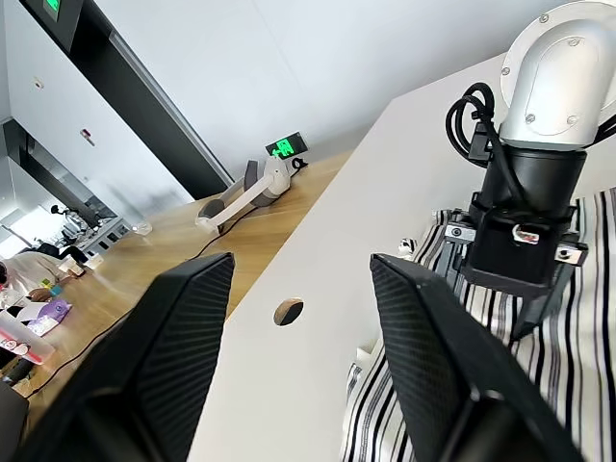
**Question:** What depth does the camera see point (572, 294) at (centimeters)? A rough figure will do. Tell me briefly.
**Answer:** The z-distance from the camera to point (572, 294) is 23 cm.

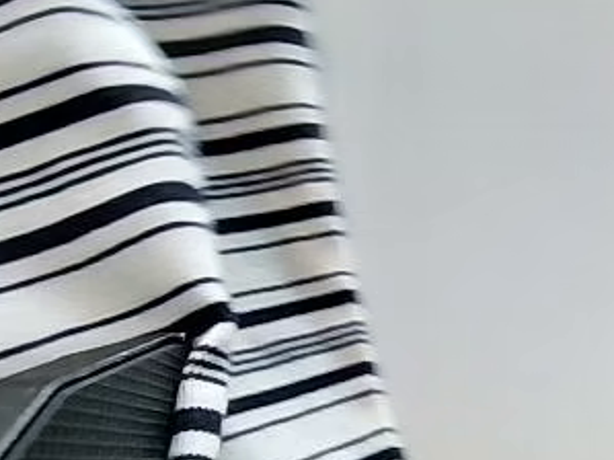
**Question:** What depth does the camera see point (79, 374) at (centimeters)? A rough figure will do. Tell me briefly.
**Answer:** The z-distance from the camera to point (79, 374) is 8 cm.

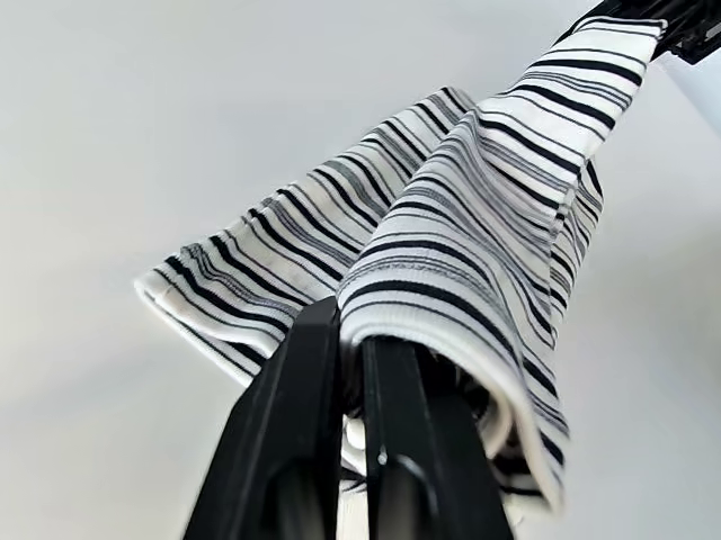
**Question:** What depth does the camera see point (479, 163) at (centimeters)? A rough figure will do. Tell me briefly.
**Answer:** The z-distance from the camera to point (479, 163) is 16 cm.

